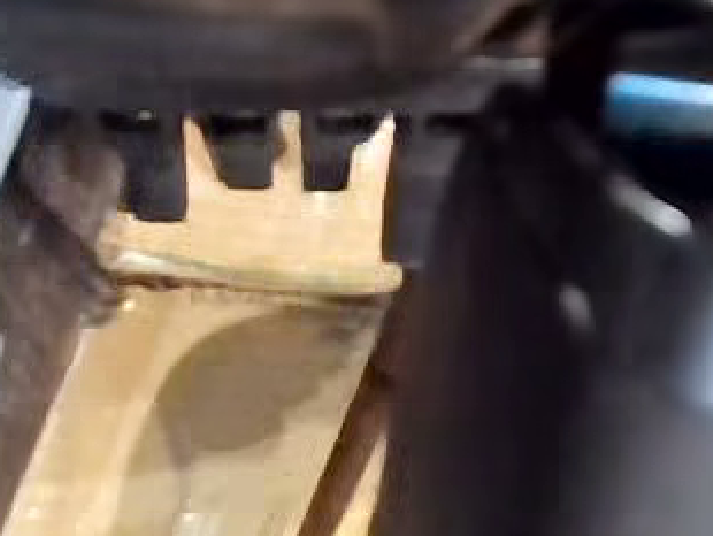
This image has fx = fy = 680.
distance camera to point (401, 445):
3.0 inches.
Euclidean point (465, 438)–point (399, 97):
1.3 inches.
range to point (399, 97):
2.6 inches.
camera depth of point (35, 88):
2.4 inches.
